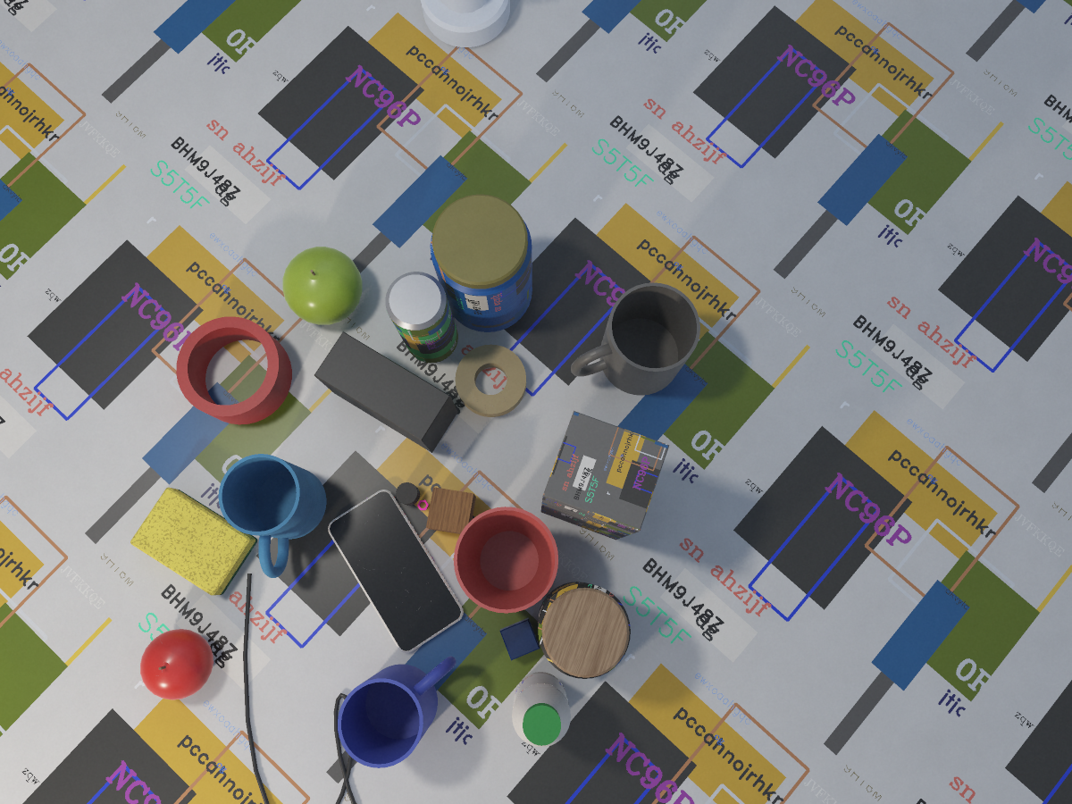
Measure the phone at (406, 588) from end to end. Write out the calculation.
Physical size ≈ 14.6 cm
Edge pixels: (354, 505), (435, 635)
Size in pixels = √((435 − 354)² + (635 − 505)²) = 153 px
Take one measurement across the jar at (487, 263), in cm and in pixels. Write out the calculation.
Physical size ≈ 8.6 cm
Edge pixels: (432, 263), (531, 263)
Size in pixels = 531 − 432 = 99 px
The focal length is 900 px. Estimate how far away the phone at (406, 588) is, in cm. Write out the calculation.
Depth = focal length × physical size / size in pixels = 900 × 14.6 / 153 = 85.9 cm
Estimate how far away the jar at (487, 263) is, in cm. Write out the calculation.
Depth = focal length × physical size / size in pixels = 900 × 8.6 / 99 = 78.2 cm
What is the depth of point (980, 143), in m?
0.952
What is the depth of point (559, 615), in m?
0.717
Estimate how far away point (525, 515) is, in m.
0.779
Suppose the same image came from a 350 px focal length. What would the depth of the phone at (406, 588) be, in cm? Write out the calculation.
Depth = focal length × physical size / size in pixels = 350 × 14.6 / 153 = 33.4 cm
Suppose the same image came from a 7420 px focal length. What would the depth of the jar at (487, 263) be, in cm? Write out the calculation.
Depth = focal length × physical size / size in pixels = 7420 × 8.6 / 99 = 644.6 cm
